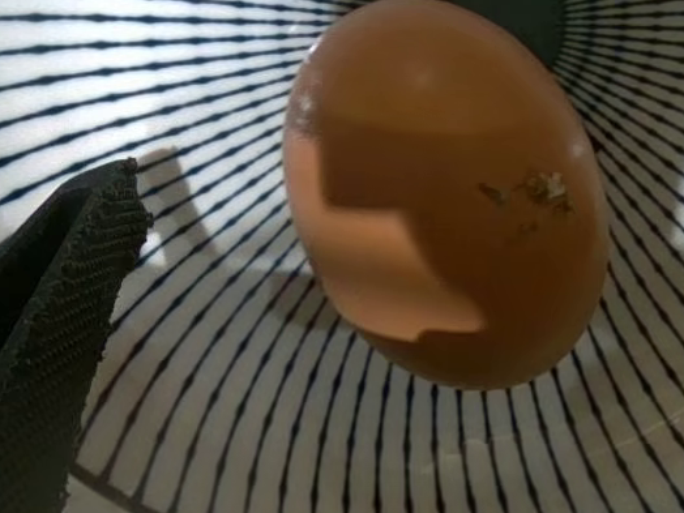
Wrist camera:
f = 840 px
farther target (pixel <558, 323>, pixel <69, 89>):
pixel <69, 89>
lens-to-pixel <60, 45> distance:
129mm
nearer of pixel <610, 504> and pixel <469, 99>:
pixel <469, 99>
